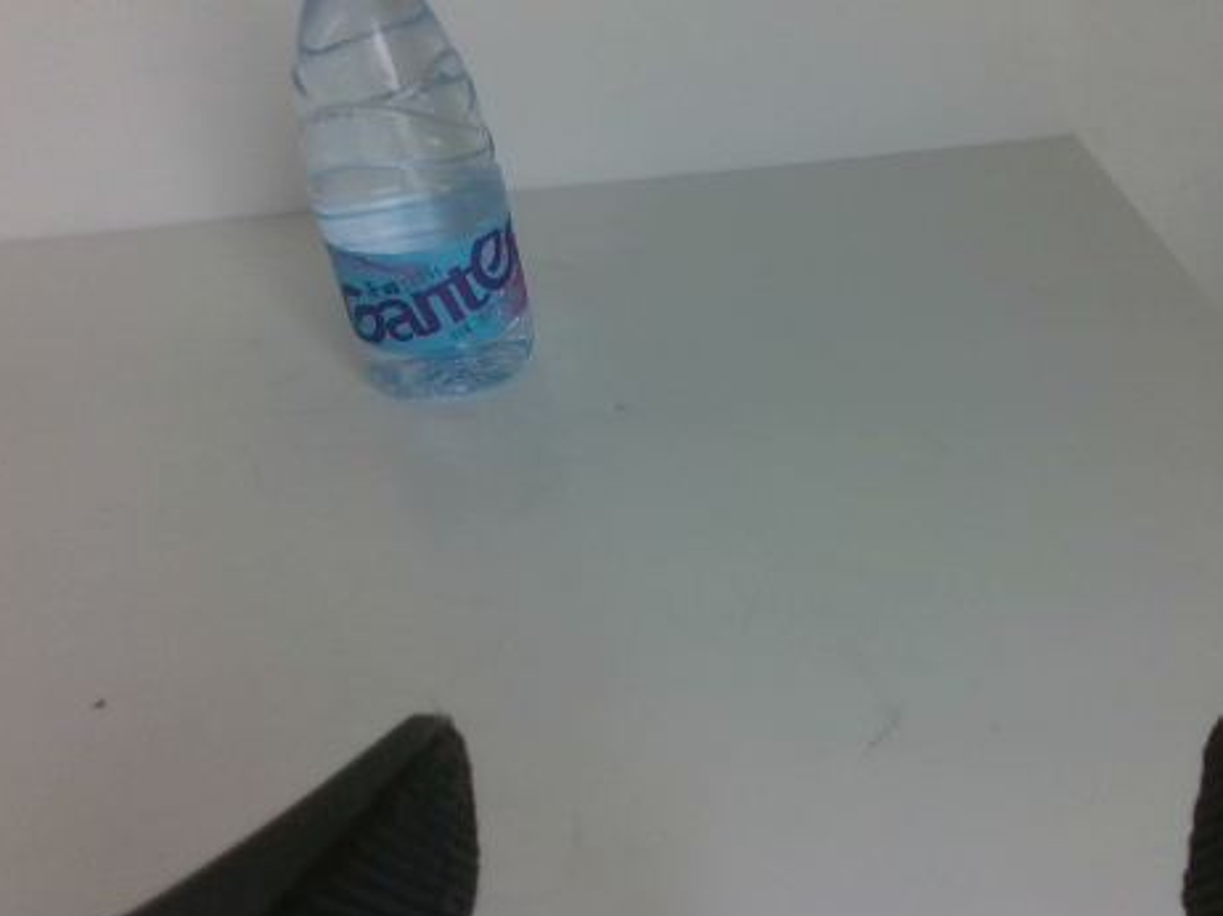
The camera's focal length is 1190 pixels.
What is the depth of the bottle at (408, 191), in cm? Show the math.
Real size ≈ 6.6 cm
Endpoints: (316, 212), (500, 172)
Apparent size = sqrt((500 - 316)^2 + (212 - 172)^2) = 188 px
Distance = focal length * real size / apparent size = 1190 * 6.6 / 188 = 41.8 cm
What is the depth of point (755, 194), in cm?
62.3
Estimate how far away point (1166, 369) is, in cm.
44.9
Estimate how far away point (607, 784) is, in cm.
29.7
